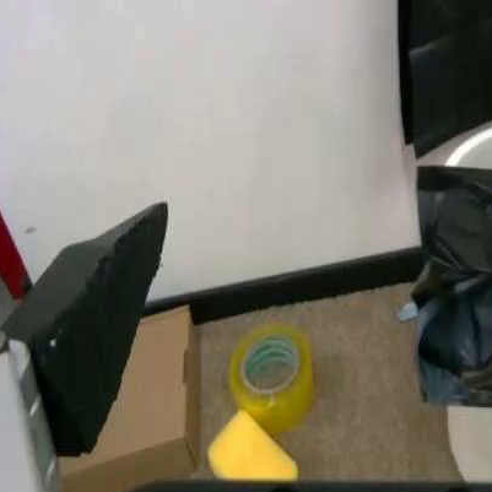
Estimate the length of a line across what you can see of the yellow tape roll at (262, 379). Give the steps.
True size ≈ 11.8 cm
Opposite edges: (230, 379), (312, 379)
Size in the image = 312 - 230 = 82 px
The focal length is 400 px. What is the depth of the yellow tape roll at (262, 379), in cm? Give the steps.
Distance from the camera = focal length × true size / size in the image = 400 × 11.8 / 82 = 57.6 cm
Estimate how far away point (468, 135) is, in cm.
58.5
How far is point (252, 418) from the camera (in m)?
0.54
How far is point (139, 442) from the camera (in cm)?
50.5
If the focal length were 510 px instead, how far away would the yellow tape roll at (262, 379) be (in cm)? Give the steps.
Distance from the camera = focal length × true size / size in the image = 510 × 11.8 / 82 = 73.4 cm
